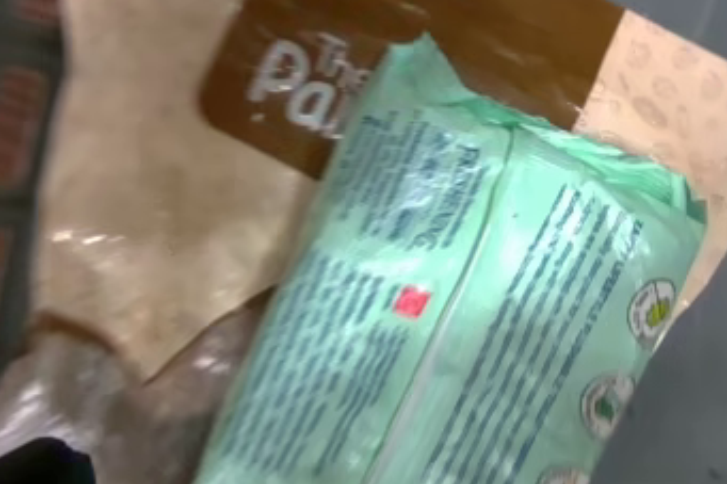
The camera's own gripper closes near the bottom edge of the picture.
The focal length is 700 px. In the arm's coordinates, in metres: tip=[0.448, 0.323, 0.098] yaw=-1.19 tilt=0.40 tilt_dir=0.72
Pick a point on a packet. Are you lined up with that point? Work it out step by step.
Packet: at (478, 299)
Where the gripper would land: (433, 408)
Offset right in the picture ≈ 0.008 m
Offset up in the picture ≈ 0.019 m
Picture right, in the arm's axes = (cos(yaw), sin(yaw)) = (cos(-1.19), sin(-1.19)) = (0.372, -0.928)
Picture up, in the arm's axes = (-sin(yaw), cos(yaw)) = (0.928, 0.372)
Move = offset right × picture right + offset up × picture up = 0.008 × (0.372, -0.928) + 0.019 × (0.928, 0.372) = (0.021, 0.000) m
Target = tip + move = (0.448, 0.323) + (0.021, 0.000) = (0.469, 0.323) m
Distance to move = √(0.021² + 0.000²) = 0.021 m
Lined up (within 0.02 m)? 0.021 ≥ 0.02, so no
